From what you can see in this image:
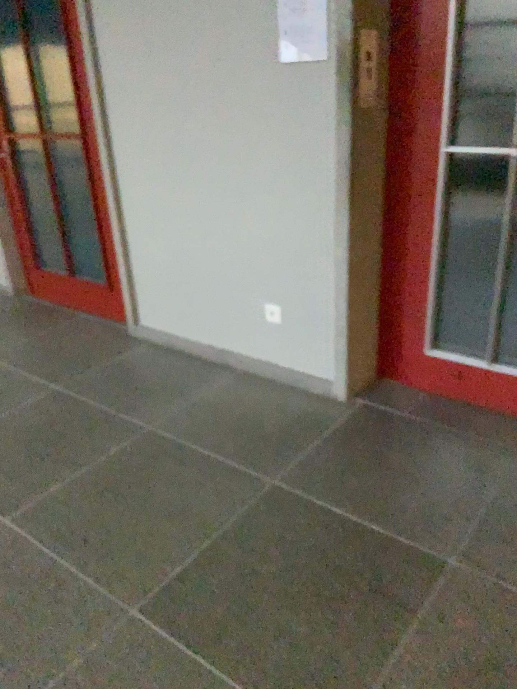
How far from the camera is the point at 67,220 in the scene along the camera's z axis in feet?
12.0

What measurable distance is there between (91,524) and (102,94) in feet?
6.97

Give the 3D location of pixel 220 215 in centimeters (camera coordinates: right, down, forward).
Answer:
(-17, -58, 276)

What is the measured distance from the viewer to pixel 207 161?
8.82 feet

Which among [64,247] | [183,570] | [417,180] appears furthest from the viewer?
[64,247]

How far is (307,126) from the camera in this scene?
2303mm

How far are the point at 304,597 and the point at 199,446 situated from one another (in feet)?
2.84

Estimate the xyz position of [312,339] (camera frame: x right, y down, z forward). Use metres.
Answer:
(0.25, 0.01, 2.68)

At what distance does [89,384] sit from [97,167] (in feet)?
3.95

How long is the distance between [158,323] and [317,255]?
3.96ft

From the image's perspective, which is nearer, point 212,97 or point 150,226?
point 212,97

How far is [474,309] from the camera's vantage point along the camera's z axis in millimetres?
2408

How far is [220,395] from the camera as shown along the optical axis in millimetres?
2777

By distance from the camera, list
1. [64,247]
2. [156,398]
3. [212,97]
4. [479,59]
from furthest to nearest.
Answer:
[64,247], [156,398], [212,97], [479,59]

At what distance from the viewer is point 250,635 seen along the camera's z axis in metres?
1.57

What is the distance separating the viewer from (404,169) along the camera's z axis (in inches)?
93.5

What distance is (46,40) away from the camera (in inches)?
144

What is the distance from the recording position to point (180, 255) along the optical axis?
3.03m

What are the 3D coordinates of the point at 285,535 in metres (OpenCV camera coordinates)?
(0.09, 0.65, 1.91)

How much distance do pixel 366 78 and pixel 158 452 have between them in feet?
5.42

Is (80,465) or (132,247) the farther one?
(132,247)

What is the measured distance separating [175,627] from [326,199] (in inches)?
64.5

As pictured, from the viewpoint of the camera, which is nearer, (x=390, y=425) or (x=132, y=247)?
(x=390, y=425)
